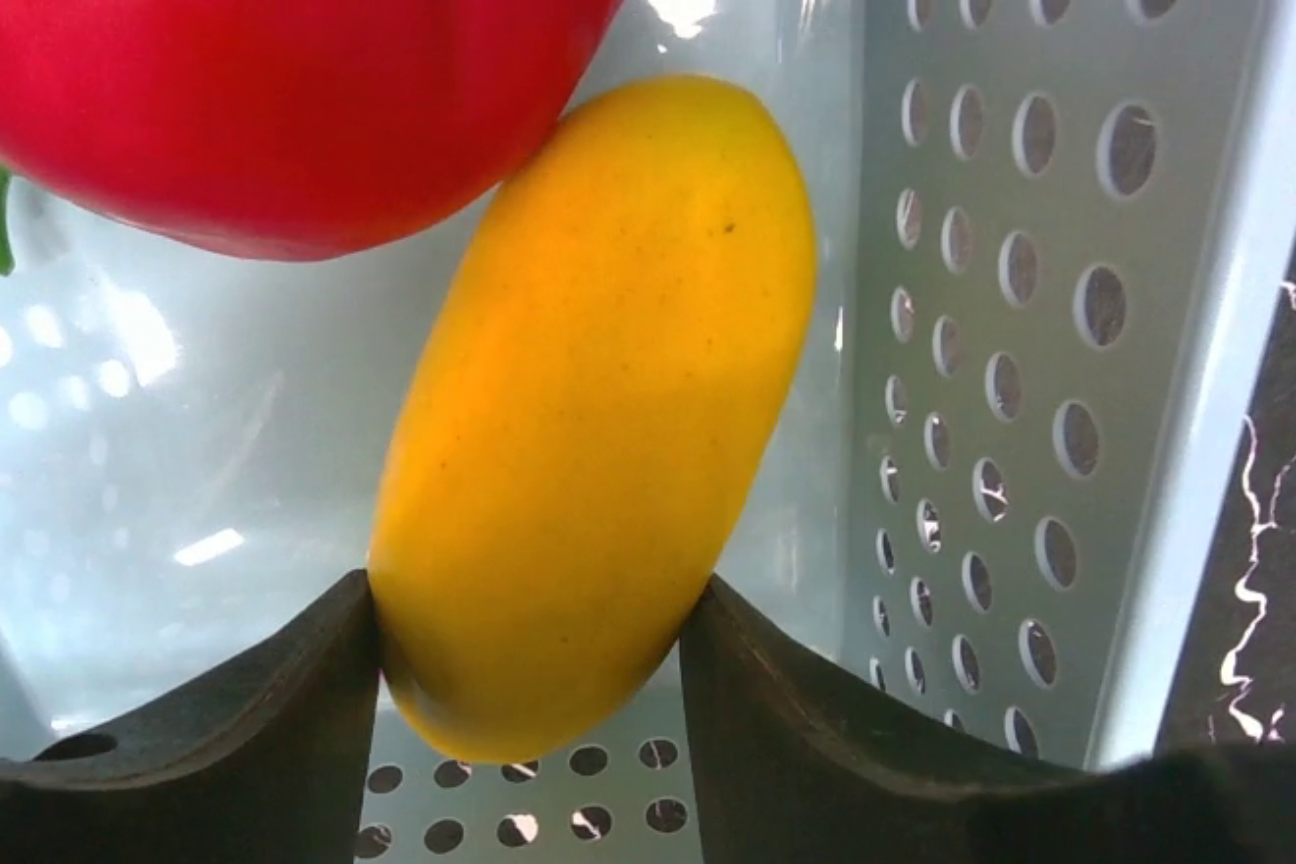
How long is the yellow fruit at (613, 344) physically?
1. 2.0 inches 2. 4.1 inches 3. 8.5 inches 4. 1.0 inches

2

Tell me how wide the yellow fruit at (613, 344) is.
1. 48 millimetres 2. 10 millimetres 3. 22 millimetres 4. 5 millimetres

1

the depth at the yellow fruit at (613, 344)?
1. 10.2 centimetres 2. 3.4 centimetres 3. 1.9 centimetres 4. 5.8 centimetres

1

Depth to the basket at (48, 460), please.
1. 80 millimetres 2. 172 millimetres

2

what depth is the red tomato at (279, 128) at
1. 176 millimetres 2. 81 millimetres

2

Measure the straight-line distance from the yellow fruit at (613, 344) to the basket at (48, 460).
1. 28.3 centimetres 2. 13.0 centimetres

2

